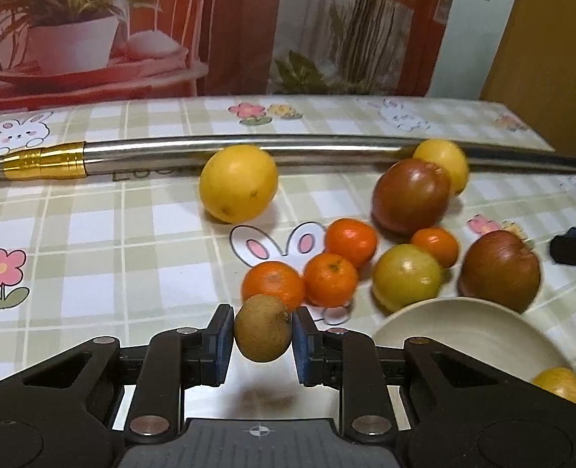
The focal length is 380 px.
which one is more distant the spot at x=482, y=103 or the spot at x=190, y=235 The farther one is the spot at x=482, y=103.
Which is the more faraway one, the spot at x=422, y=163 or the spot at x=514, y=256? That's the spot at x=422, y=163.
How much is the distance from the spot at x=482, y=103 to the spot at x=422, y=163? ~44cm
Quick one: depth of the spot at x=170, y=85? Roughly 56cm.
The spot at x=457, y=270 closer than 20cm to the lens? no
